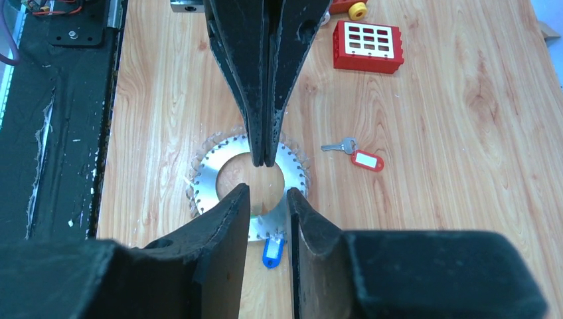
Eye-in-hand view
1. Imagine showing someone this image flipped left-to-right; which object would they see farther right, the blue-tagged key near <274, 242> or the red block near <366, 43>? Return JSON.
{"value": "the blue-tagged key"}
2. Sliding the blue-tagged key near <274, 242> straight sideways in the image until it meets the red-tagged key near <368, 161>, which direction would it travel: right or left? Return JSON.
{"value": "right"}
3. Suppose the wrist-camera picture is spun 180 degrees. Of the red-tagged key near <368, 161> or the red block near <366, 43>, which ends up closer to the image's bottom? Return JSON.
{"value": "the red block"}
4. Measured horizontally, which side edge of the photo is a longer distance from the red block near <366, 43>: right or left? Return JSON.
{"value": "left"}
